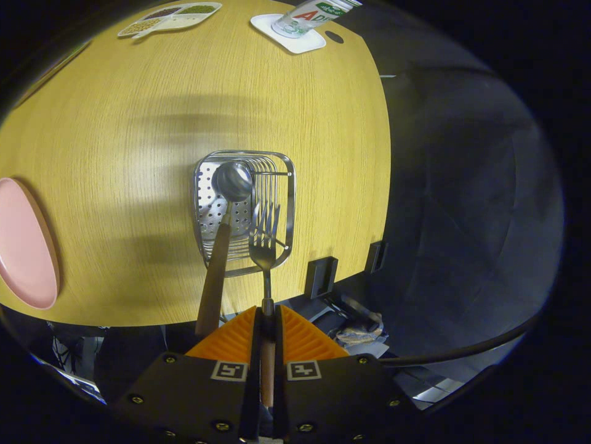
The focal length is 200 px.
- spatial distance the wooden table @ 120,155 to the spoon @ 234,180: 14.3 cm
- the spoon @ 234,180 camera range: 21.4 cm
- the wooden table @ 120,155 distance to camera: 14.7 cm
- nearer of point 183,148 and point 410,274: Point 183,148
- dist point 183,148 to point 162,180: 4.9 cm
